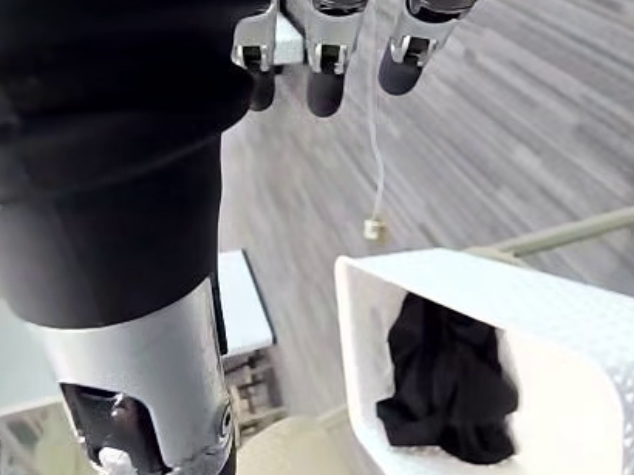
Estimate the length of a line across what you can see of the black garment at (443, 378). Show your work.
True size ≈ 13.7 cm
Edge pixels: (395, 371), (516, 390)
Apparent size = √((516 - 395)² + (390 - 371)²) = 122 px
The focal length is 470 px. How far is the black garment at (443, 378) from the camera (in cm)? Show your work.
Distance from the camera = focal length · true size / apparent size = 470 · 13.7 / 122 = 52.8 cm
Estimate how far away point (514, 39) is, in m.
0.96
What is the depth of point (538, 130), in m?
0.94
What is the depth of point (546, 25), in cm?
88.3
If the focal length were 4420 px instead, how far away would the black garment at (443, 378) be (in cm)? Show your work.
Distance from the camera = focal length · true size / apparent size = 4420 · 13.7 / 122 = 496.3 cm
